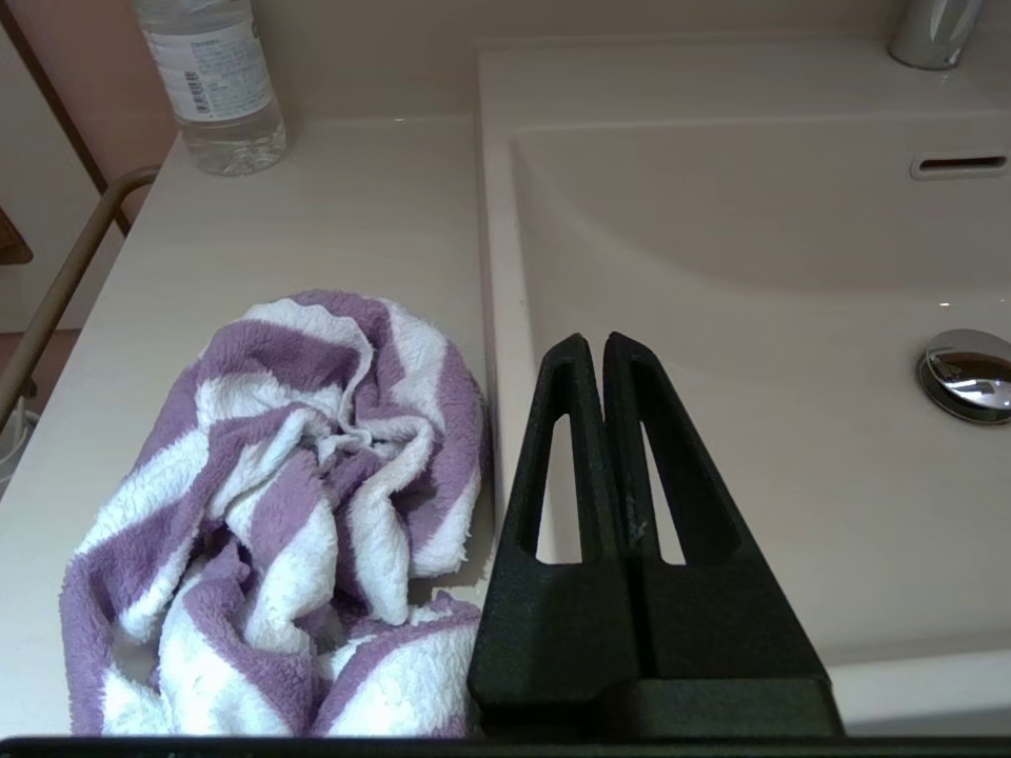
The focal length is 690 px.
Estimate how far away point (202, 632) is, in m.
0.186
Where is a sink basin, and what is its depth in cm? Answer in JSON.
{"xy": [729, 222], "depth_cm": 46.3}
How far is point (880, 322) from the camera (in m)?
0.458
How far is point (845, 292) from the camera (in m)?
0.476
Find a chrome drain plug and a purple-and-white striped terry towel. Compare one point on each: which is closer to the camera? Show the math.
Chrome drain plug: at (977, 375), depth: about 41.5 cm
Purple-and-white striped terry towel: at (294, 498), depth: about 22.7 cm
Depths: 22.7 < 41.5
Closer: purple-and-white striped terry towel
